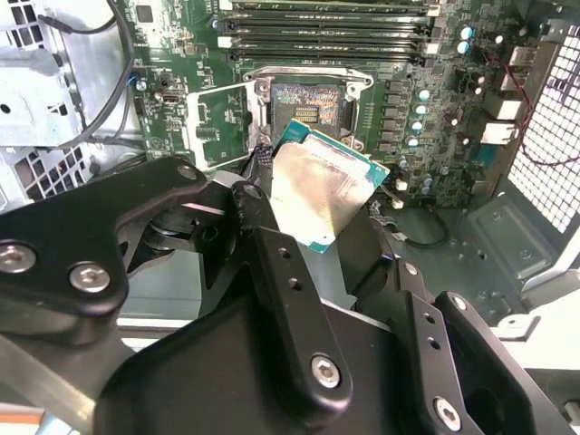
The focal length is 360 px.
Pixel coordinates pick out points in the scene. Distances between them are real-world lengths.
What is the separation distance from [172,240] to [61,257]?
41 millimetres

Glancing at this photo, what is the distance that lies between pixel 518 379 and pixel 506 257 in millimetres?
191

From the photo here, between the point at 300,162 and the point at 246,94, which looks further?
the point at 246,94

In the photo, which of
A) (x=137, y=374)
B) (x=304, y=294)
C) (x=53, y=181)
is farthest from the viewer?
(x=53, y=181)

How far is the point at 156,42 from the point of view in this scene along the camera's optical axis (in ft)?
0.885

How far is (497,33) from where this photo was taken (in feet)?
0.843

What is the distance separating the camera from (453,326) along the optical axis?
10.3 cm

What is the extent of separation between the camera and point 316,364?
6.2cm

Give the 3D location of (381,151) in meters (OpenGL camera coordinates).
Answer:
(0.083, 0.057, -0.318)

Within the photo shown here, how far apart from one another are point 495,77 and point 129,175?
0.289 metres

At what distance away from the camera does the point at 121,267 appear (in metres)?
0.065

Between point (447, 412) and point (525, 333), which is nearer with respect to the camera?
point (447, 412)

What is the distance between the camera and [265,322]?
0.072m

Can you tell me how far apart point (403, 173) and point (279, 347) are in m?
0.274

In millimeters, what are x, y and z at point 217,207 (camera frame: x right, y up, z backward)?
(-22, 2, -110)

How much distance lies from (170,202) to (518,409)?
9.7 centimetres

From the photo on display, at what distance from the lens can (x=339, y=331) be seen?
0.082m

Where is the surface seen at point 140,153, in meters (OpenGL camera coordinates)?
(-0.141, 0.059, -0.342)

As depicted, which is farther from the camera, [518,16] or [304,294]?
[518,16]

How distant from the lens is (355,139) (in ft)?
1.020

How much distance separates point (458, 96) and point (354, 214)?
202mm

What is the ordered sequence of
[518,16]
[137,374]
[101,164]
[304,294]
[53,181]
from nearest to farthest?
[137,374]
[304,294]
[518,16]
[53,181]
[101,164]

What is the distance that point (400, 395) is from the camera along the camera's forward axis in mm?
72
